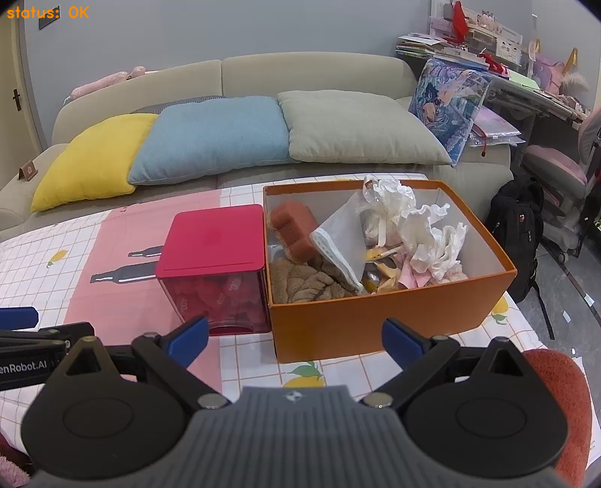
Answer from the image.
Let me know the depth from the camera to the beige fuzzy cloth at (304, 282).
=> 12.9 inches
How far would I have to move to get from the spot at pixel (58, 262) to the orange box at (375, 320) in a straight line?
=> 25.0 inches
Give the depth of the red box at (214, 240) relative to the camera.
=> 12.1 inches
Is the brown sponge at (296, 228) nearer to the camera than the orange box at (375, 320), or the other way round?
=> the orange box
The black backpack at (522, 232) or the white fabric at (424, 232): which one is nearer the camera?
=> the white fabric
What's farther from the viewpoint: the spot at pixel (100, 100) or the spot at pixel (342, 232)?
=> the spot at pixel (100, 100)
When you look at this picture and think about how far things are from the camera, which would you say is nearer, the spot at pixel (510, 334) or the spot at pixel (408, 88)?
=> the spot at pixel (510, 334)
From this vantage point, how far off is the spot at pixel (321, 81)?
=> 44.8 inches
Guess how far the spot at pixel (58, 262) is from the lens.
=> 18.0 inches
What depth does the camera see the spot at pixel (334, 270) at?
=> 13.6 inches
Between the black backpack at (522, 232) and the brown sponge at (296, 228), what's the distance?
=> 33.0 inches
